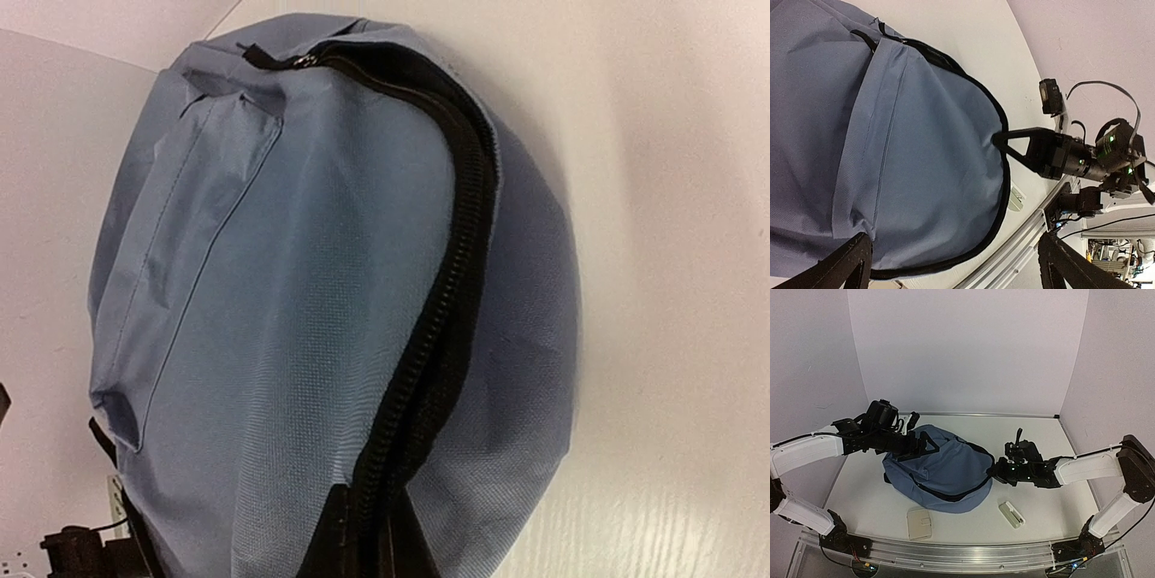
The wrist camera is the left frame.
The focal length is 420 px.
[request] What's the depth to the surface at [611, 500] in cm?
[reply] 12.7 centimeters from the camera.
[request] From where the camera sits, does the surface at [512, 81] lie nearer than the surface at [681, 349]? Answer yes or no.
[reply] No
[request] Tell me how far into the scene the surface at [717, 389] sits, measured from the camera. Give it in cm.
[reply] Estimated at 10.7 centimeters.
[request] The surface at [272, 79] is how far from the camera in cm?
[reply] I'd say 21.7 centimeters.
